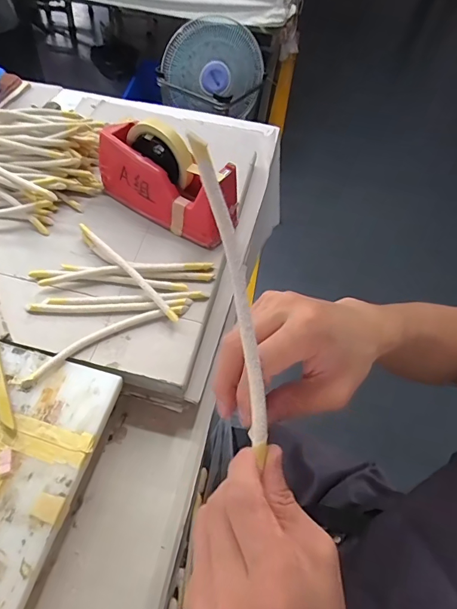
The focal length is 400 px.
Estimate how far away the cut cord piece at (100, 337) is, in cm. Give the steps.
Edges: (18, 382), (189, 304)
Real span ≈ 20.5 cm
Span in pixels = √((189 - 18)² + (382 - 304)²) = 188 px
Depth = focal length × real span / span in pixels = 400 × 20.5 / 188 = 43.6 cm
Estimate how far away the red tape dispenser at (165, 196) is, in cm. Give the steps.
Edges: (98, 154), (237, 213)
Real span ≈ 20.3 cm
Span in pixels = √((237 - 98)² + (213 - 154)²) = 151 px
Depth = focal length × real span / span in pixels = 400 × 20.3 / 151 = 53.8 cm
